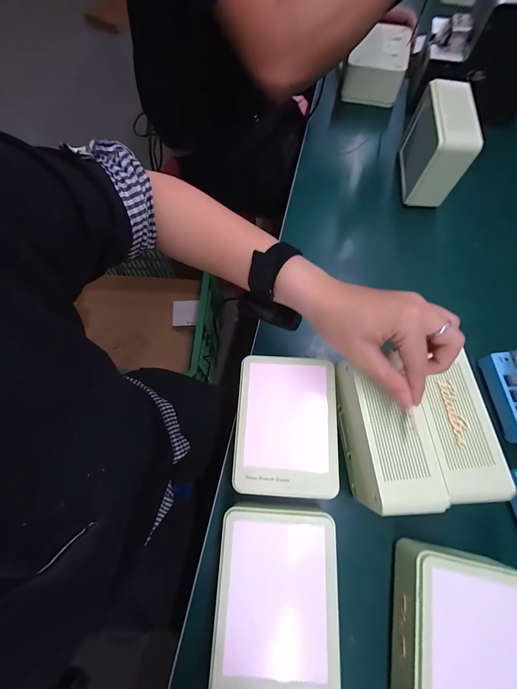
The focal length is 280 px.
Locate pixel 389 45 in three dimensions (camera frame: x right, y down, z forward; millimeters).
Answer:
(246, -559, 532)

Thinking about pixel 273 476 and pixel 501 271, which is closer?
pixel 273 476

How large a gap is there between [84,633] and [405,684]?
1.491 feet

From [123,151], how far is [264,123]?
1.743ft

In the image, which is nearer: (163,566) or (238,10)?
(238,10)

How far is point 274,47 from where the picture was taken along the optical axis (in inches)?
13.95

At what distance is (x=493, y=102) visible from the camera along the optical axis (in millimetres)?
495

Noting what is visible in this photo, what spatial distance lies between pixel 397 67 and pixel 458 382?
58.4cm

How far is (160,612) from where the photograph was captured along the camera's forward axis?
0.456 metres

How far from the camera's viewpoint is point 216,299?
106.1cm

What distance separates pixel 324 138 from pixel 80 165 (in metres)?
0.455

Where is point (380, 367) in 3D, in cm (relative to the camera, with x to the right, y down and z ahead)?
(9.7, 1.9, 22.6)

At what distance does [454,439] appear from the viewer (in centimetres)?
23.9

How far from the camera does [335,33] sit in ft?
1.227

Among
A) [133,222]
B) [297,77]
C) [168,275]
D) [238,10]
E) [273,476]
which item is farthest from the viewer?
[168,275]

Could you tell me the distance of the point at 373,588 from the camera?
289 mm

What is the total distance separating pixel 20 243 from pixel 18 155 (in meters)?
0.066

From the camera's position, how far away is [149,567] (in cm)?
49.5

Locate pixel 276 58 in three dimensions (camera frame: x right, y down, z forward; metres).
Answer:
(0.024, -0.368, 0.365)

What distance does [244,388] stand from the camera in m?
0.310

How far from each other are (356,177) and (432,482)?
503 mm

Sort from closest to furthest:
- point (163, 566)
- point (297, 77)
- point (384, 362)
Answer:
1. point (384, 362)
2. point (297, 77)
3. point (163, 566)

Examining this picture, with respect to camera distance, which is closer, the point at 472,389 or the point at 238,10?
the point at 472,389
